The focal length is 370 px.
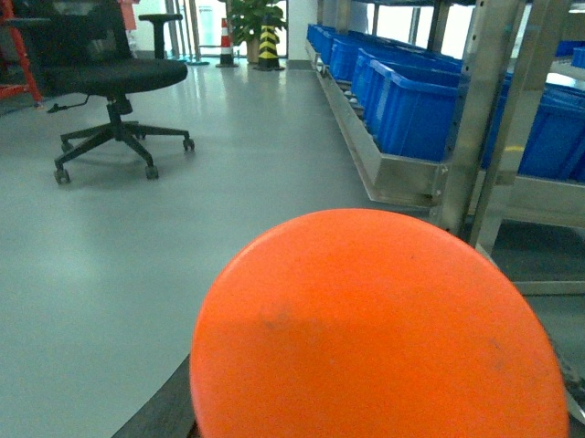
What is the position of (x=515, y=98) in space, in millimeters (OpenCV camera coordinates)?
(367, -217, 616)

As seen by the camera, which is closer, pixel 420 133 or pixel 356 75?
pixel 420 133

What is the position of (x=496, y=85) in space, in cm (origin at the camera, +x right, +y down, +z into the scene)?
(35.6, -25.4, 65.4)

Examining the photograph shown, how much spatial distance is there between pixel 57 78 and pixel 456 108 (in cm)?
143.2

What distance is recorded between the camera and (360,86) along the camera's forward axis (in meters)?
1.313

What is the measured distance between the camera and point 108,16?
1.680 metres

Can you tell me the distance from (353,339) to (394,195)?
80.6 centimetres

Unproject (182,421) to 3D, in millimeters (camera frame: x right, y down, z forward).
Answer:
(-24, 40, 74)

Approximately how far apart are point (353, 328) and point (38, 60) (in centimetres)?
175.1

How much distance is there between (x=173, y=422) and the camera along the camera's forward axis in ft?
0.242

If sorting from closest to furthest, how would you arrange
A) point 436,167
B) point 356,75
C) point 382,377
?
point 382,377, point 436,167, point 356,75

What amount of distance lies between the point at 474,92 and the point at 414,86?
12.6 cm

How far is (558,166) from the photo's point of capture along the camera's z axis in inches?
33.68

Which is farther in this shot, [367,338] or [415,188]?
[415,188]

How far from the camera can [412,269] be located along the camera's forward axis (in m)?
0.075

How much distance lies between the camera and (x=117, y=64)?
1.605m

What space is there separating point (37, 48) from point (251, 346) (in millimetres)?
1755

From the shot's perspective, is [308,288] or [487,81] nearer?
[308,288]

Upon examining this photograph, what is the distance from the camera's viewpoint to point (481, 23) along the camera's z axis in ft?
2.017

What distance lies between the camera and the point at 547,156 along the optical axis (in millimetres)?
842

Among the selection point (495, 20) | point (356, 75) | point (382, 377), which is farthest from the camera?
point (356, 75)

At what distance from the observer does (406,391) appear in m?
0.063

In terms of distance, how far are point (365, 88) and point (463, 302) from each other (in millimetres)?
1288
